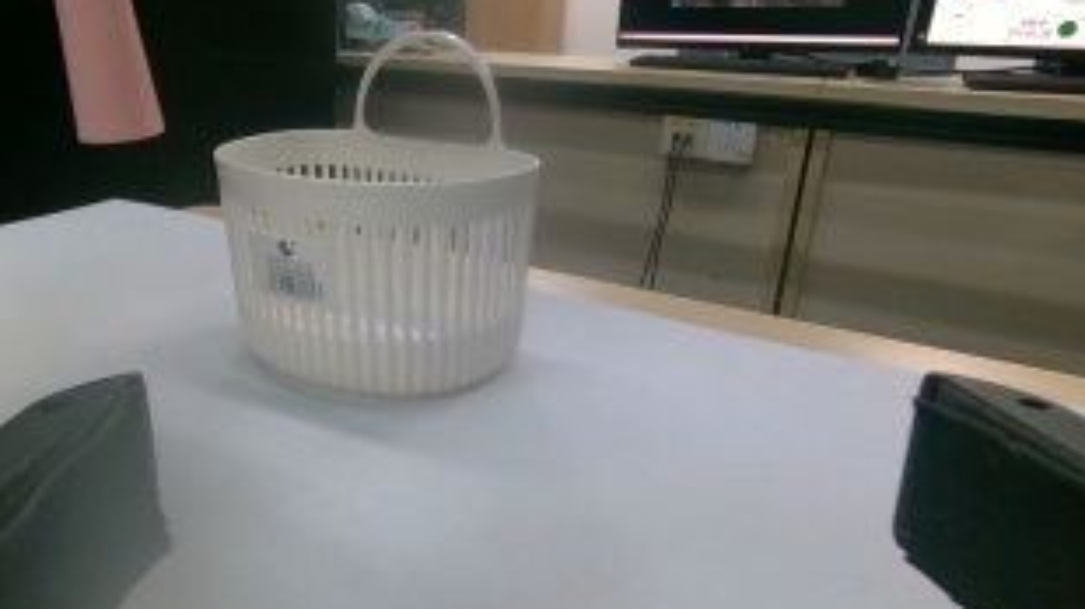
**In this image, is the basket narrower than 0.1 m? True or false?**
false

